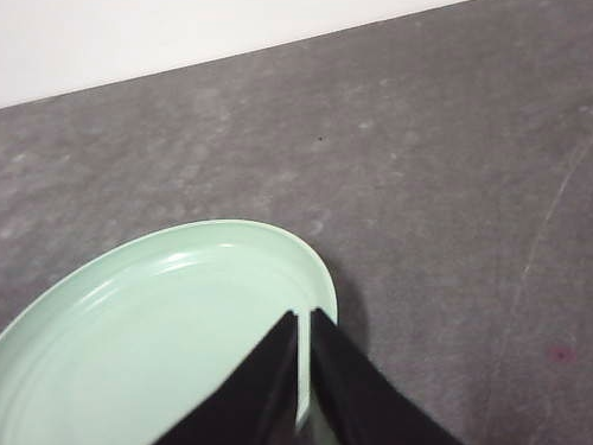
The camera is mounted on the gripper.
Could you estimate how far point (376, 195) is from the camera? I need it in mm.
367mm
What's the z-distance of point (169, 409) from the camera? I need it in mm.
266mm
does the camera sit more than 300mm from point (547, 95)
Yes
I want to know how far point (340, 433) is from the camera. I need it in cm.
8.4cm
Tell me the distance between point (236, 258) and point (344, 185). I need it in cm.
10.3cm
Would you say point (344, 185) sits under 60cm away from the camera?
Yes
